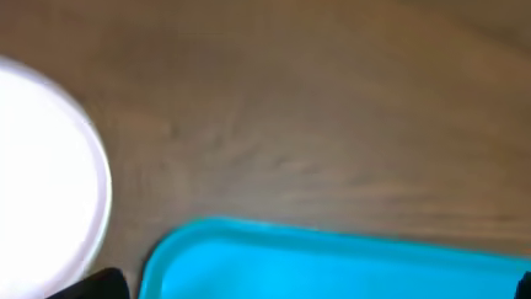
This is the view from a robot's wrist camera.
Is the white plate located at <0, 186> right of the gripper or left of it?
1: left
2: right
1
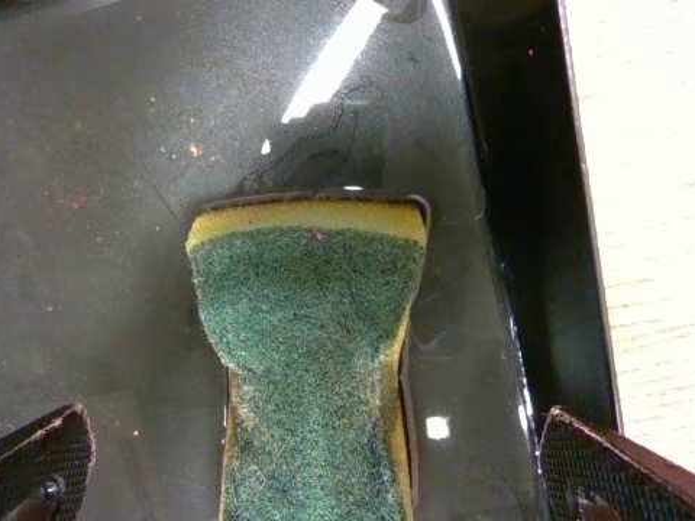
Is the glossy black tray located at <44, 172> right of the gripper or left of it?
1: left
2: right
1
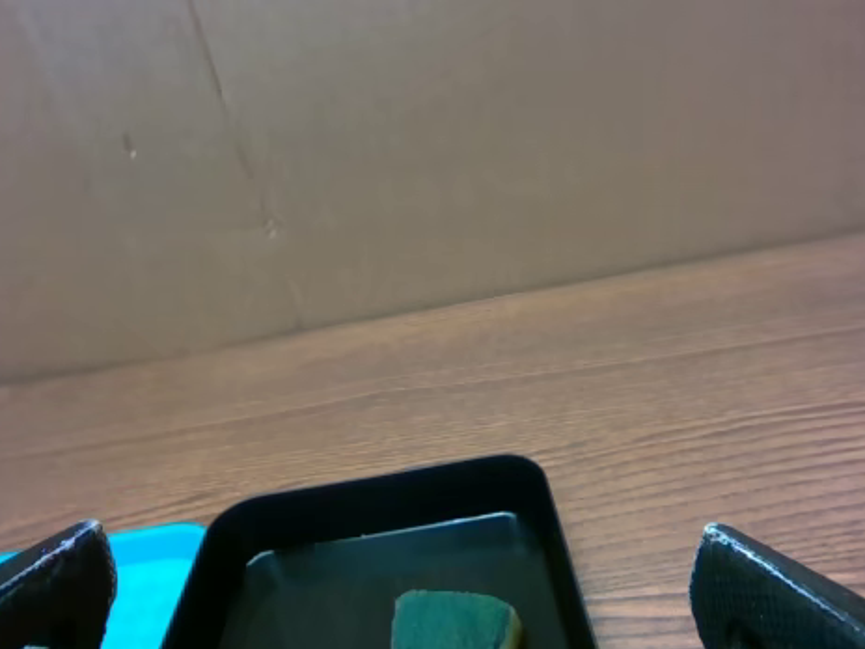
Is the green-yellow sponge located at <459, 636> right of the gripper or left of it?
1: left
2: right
2
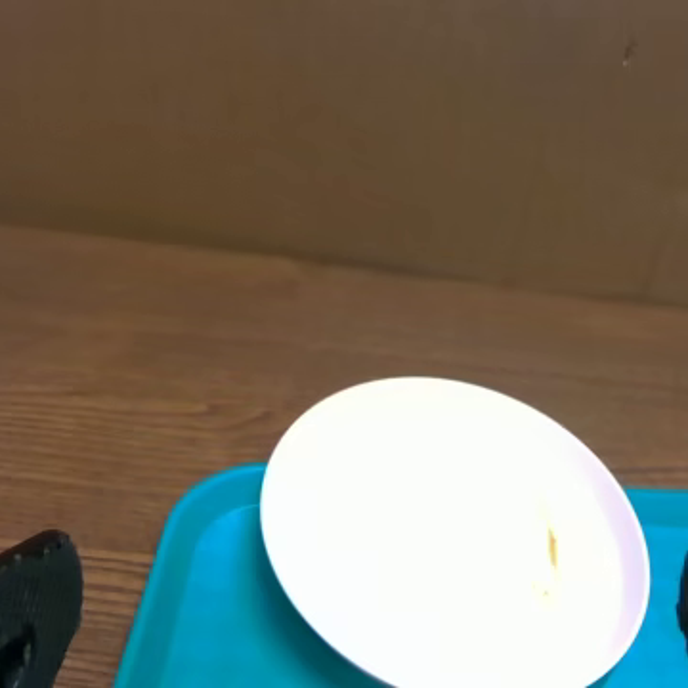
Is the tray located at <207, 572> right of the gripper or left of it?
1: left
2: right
1
